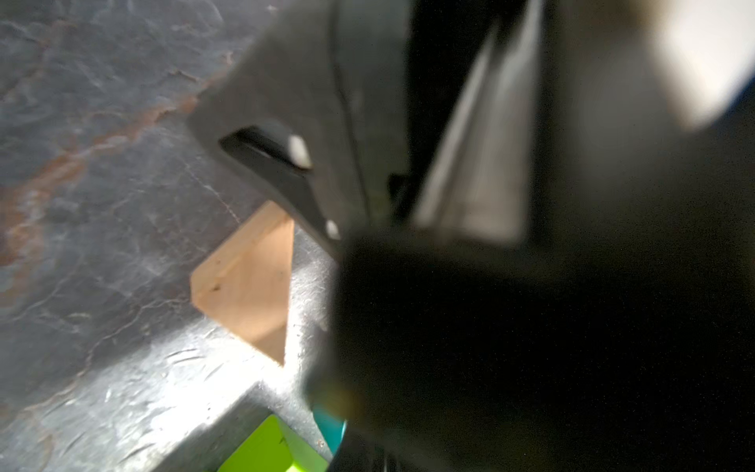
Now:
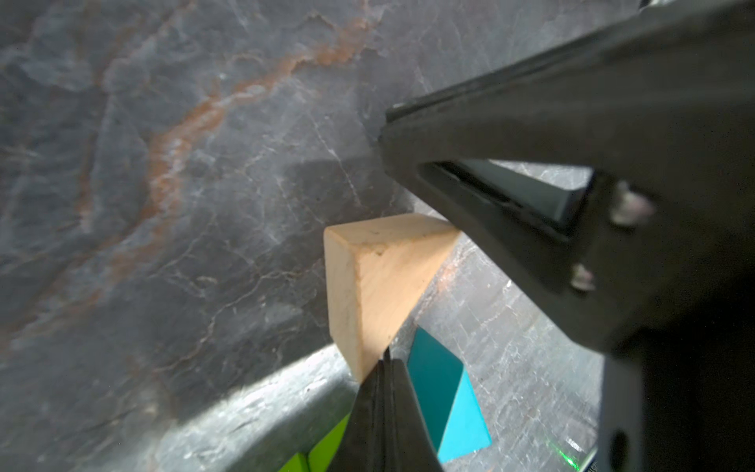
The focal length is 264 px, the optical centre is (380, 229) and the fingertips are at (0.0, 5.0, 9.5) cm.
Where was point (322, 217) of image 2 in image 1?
[204, 246]
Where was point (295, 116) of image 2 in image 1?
[164, 159]
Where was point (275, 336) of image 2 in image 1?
[164, 362]
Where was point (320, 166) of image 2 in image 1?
[196, 201]
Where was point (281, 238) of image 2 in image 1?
[161, 269]
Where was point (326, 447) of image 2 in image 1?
[233, 462]
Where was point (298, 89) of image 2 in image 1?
[164, 136]
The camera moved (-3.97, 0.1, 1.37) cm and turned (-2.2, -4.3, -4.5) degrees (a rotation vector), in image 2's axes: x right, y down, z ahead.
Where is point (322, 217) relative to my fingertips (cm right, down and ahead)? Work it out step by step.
Same point in image 1: (204, 246)
Lens distortion: small
With the camera's turn undone = (204, 246) rotated by (2.2, 4.3, 4.5) degrees = (231, 223)
Shift in x = 231 − 322 = -91 px
Pixels from centre = 231 − 380 = -149 px
Depth = (focal length × move right − pixels from centre × move ahead) ÷ shift = (264 × (-3.97) − (-149) × 1.37) ÷ (-91) = (-1048.08 − (-204.13)) ÷ (-91) = -843.95 ÷ (-91) = 9.3 cm
Right of the camera = (x − centre x) × depth ÷ focal length = (322 − 380) × 9.3 ÷ 264 = -2.0 cm
Down from the camera = (y − centre y) × depth ÷ focal length = (217 − 229) × 9.3 ÷ 264 = -0.4 cm
Offset = (right, down, depth) − fingertips = (-2.0, -0.4, 9.3) − (0.0, 5.0, 9.5) = (-2.0, -5.4, -0.2) cm
Between the fingers? no
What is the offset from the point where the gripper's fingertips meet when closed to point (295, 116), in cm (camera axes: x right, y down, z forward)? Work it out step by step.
Same point in image 1: (164, 159)
Lens distortion: small
With the camera's turn undone = (164, 159) rotated by (2.2, 4.3, 4.5) degrees = (199, 137)
Shift in x = 199 − 295 = -96 px
Pixels from centre = 199 − 380 = -181 px
Depth = (focal length × move right − pixels from centre × move ahead) ÷ shift = (264 × (-3.97) − (-181) × 1.37) ÷ (-96) = (-1048.08 − (-247.97)) ÷ (-96) = -800.11 ÷ (-96) = 8.3 cm
Right of the camera ≈ -2.7 cm
Down from the camera ≈ -3.4 cm
Offset = (right, down, depth) − fingertips = (-2.7, -3.4, 8.3) − (0.0, 5.0, 9.5) = (-2.7, -8.4, -1.2) cm
Between the fingers? no
